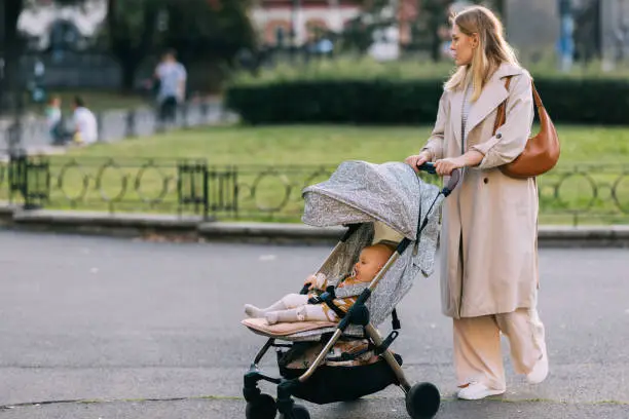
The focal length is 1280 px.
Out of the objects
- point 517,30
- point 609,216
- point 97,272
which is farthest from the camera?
point 517,30

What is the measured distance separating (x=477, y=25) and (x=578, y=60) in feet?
86.3

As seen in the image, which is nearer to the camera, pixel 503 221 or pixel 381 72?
pixel 503 221

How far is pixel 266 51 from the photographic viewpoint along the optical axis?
57.7 meters

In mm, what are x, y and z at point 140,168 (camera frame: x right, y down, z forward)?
(-2131, -497, 15609)

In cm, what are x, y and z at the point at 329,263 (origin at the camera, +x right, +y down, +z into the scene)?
(7, 26, 621)

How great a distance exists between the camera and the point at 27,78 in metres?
54.8

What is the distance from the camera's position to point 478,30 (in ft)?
20.1

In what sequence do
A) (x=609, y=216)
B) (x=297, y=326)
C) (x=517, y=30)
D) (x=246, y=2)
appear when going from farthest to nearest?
(x=246, y=2), (x=517, y=30), (x=609, y=216), (x=297, y=326)

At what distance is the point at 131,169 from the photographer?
642 inches

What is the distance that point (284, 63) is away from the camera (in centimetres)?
3020

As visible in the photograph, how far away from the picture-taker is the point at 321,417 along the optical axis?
20.0 feet

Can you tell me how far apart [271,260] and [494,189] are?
530 cm

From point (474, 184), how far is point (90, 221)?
749cm

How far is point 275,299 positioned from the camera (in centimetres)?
949

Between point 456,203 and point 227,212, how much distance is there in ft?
23.3

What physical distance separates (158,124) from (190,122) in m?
2.34

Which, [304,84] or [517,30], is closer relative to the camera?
[304,84]

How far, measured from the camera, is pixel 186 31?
5512 centimetres

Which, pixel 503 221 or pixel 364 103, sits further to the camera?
pixel 364 103

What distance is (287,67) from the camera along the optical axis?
29000 millimetres

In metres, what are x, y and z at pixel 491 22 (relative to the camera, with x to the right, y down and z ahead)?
(0.85, -0.90, 6.14)

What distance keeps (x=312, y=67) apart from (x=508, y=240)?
22.8 metres
